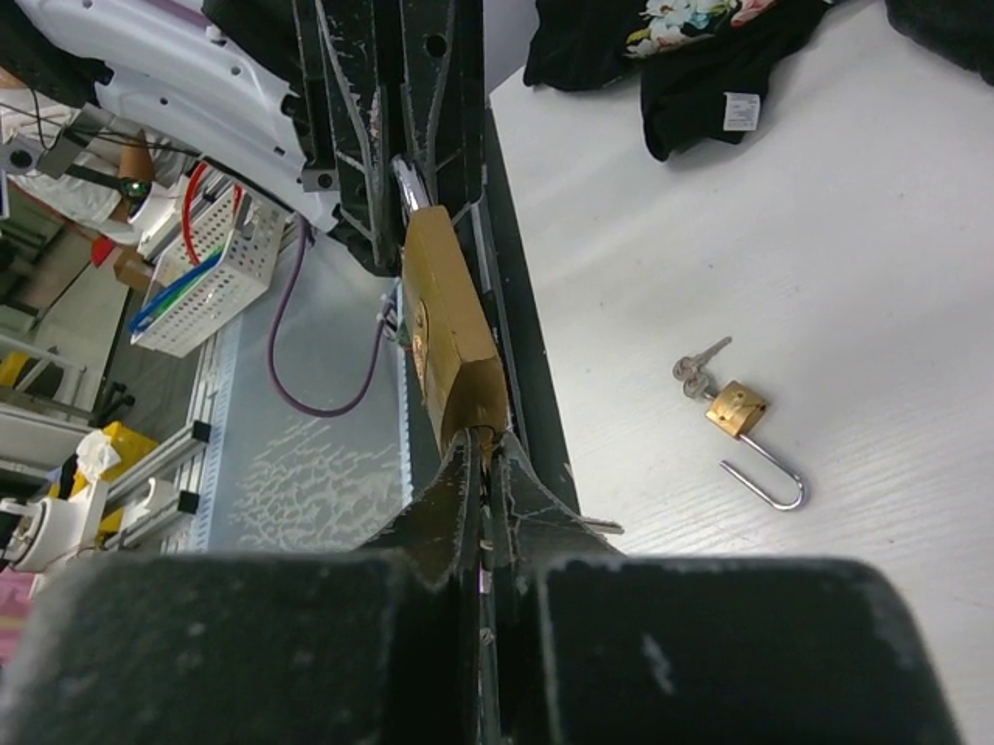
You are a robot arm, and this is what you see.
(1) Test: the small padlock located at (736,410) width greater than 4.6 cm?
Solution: No.
